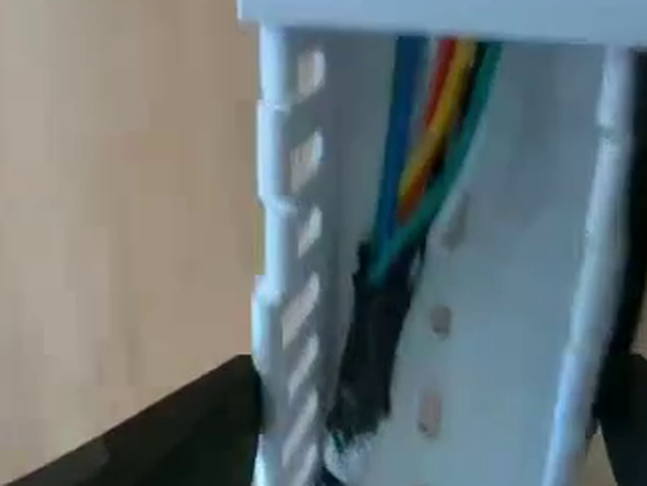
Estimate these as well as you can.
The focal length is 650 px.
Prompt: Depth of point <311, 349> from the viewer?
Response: 11.1 centimeters

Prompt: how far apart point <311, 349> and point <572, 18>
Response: 6.6 centimeters

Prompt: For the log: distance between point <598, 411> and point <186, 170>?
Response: 9.3 centimeters

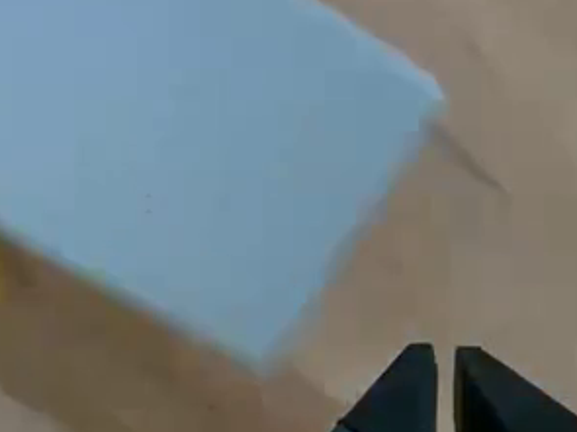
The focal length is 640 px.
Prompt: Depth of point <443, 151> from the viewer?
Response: 13.7 centimeters

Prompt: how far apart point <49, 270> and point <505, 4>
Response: 11.3 centimeters

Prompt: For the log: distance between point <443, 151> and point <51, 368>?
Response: 10.0 centimeters

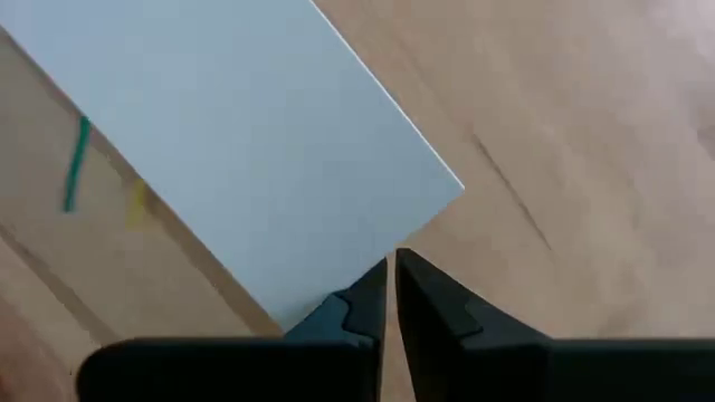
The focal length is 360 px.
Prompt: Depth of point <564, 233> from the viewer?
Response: 13.5 centimeters

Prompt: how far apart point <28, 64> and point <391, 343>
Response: 15.6 centimeters

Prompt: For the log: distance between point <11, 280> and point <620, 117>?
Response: 22.4 centimeters

